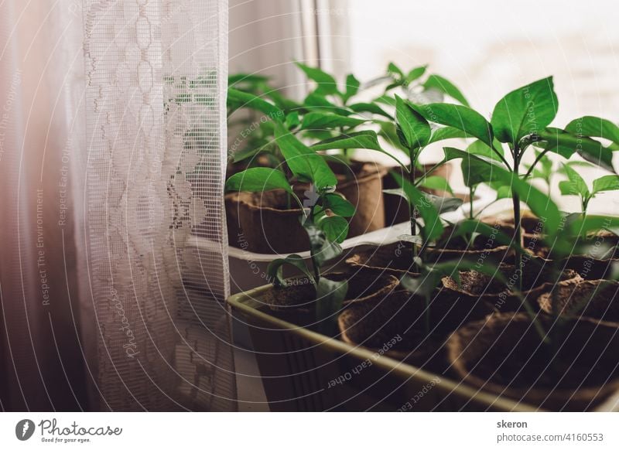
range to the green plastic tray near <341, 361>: 53.3 cm
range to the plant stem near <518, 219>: 53.7 cm
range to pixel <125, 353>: 65.8 cm
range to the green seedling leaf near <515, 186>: 47.7 cm
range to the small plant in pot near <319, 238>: 55.4 cm
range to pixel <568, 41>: 82.0 cm
